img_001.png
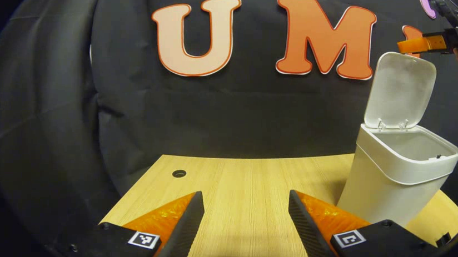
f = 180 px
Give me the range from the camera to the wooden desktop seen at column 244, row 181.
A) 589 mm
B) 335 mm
A)
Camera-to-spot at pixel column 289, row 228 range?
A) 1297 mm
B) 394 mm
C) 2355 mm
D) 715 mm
B)
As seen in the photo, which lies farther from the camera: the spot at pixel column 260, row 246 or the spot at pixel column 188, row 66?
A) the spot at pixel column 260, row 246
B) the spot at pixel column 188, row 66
B)
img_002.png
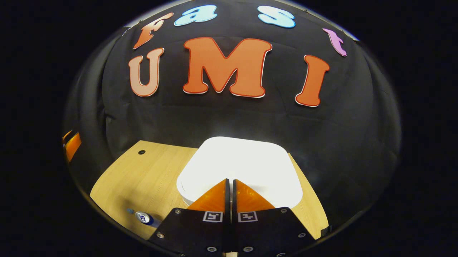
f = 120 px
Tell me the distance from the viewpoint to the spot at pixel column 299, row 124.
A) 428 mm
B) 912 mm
A)
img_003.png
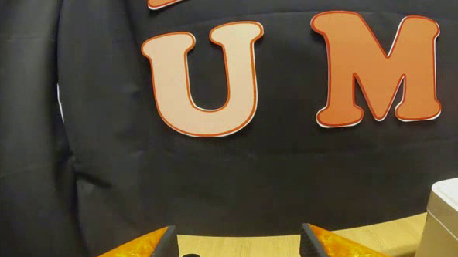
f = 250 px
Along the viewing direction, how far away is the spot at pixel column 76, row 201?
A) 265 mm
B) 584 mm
B)
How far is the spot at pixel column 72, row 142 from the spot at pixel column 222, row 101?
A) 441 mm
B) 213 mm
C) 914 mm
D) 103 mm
A)
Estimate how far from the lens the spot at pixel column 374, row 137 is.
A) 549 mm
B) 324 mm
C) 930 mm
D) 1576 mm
A)
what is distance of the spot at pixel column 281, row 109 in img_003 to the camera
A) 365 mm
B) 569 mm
B)
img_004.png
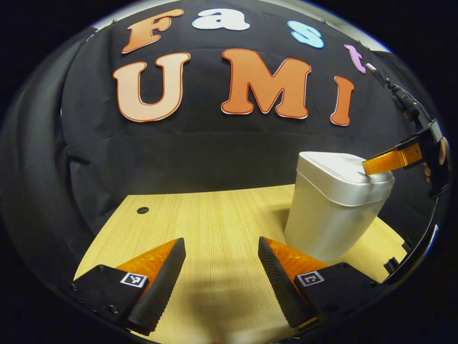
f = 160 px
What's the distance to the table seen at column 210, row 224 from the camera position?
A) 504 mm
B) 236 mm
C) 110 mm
A)
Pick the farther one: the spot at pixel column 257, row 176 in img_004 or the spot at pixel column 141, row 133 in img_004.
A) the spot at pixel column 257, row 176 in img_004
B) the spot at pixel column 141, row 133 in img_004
A)
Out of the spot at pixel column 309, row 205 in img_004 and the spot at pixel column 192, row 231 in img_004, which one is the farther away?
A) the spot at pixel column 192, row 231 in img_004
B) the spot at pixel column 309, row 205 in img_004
A)
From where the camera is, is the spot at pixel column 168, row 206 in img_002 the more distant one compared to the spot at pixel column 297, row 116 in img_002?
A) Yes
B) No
B)
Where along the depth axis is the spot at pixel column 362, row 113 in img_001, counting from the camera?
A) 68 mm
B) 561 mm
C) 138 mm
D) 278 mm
B)
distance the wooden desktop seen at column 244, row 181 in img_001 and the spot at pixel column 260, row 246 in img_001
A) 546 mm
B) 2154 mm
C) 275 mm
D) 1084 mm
C)
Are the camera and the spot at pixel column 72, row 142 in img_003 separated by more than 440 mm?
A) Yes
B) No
A)
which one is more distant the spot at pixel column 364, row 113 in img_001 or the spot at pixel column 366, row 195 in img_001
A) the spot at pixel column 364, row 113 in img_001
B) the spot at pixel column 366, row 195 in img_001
A)
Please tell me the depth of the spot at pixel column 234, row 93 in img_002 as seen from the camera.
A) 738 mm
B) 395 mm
B)
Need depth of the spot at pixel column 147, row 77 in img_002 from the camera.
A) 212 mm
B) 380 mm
B)
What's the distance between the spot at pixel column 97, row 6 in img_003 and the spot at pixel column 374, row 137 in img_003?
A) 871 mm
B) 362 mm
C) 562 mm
A)
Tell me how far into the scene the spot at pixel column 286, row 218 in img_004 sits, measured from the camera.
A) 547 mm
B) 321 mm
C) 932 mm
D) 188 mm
A)
